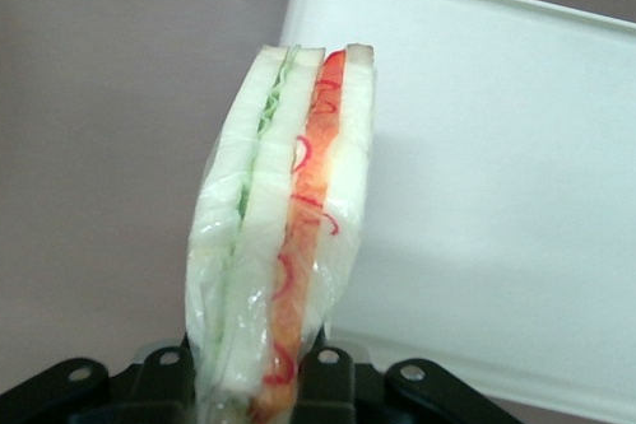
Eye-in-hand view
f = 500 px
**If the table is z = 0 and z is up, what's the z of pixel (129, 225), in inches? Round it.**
about 0 inches

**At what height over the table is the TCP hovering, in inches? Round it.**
about 7 inches

